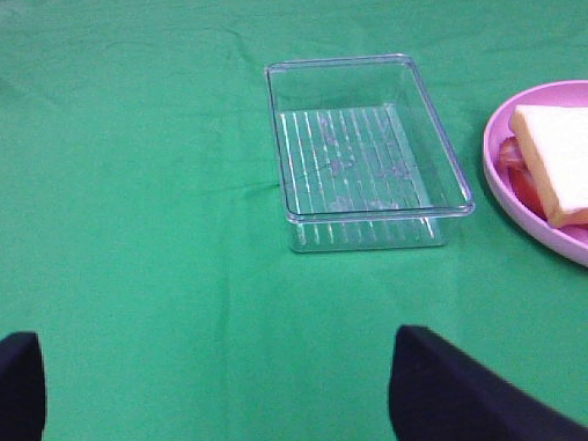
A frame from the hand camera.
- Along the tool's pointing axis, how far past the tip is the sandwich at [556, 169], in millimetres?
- 298 millimetres more.
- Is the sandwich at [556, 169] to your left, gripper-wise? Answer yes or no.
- no
